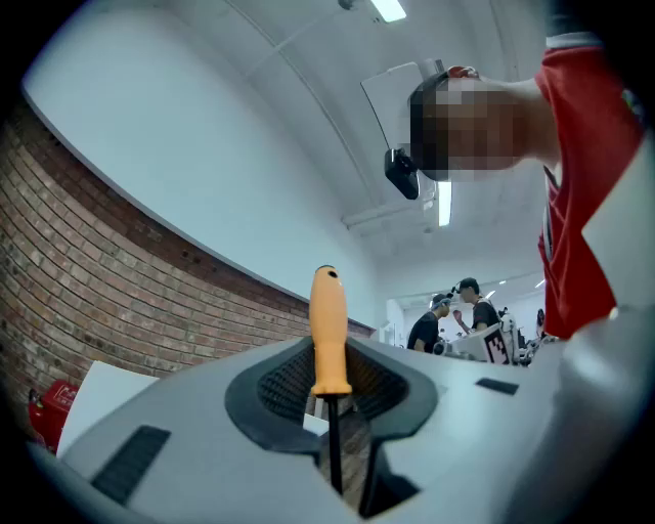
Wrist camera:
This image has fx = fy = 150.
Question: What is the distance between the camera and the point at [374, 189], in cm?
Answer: I'd estimate 231.8 cm.

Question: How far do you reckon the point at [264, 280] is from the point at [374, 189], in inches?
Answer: Straight line: 86.5 in.

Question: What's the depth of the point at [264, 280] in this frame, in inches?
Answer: Estimated at 40.8 in.

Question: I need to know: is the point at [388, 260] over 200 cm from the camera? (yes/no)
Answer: yes

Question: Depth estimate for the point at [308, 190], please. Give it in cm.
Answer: Approximately 167.6 cm.

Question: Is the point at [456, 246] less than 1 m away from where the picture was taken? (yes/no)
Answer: no

